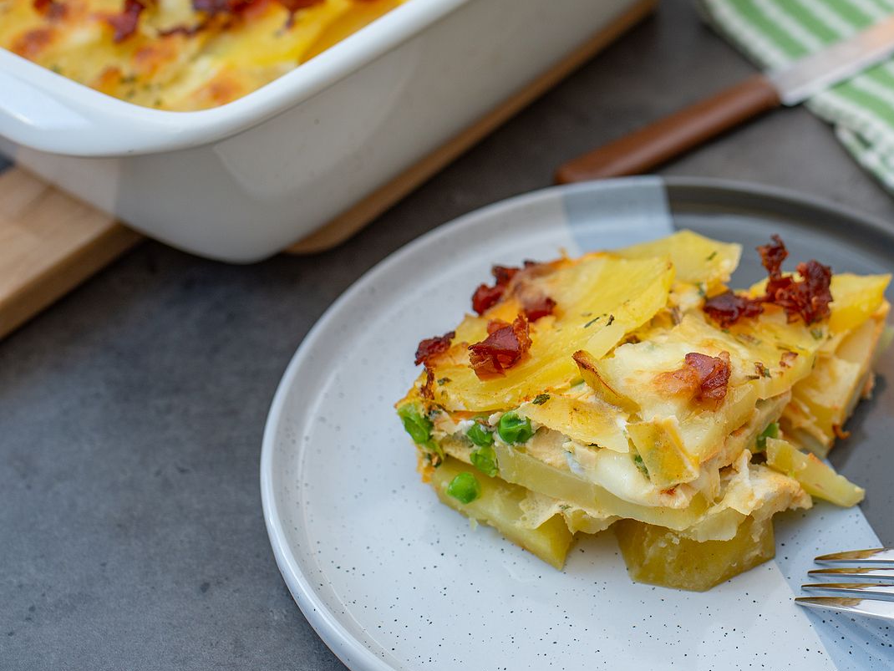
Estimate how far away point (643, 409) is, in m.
0.531
